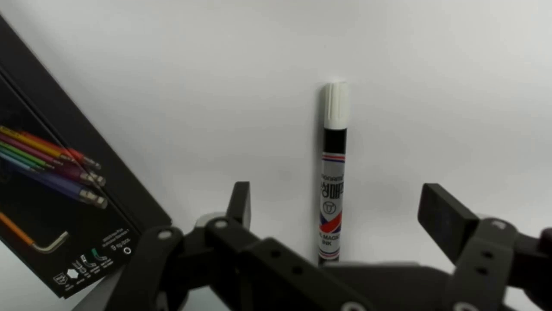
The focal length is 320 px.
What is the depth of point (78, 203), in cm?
20.9
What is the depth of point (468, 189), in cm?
22.0
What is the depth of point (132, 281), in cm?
8.7
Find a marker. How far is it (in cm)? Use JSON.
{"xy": [332, 181], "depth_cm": 20.9}
